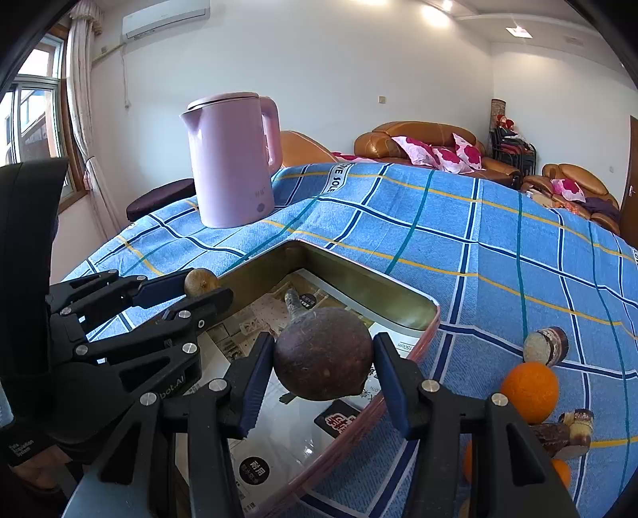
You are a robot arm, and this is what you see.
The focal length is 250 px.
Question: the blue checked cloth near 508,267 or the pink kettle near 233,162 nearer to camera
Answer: blue checked cloth

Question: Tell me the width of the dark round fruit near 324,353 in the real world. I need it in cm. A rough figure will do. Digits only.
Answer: 4

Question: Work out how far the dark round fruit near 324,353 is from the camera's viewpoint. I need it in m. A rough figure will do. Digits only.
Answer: 0.10

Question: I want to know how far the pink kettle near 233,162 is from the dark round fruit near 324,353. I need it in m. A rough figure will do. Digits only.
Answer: 0.33

